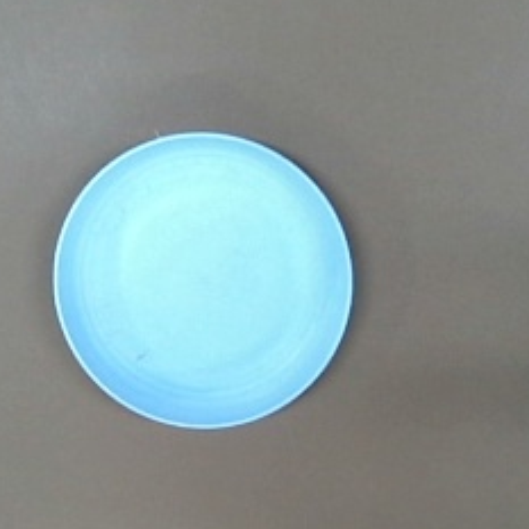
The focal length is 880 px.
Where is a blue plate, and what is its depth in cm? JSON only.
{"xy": [203, 262], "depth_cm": 60.5}
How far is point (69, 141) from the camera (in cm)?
59.7
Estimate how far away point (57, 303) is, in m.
0.59
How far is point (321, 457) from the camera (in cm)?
63.3
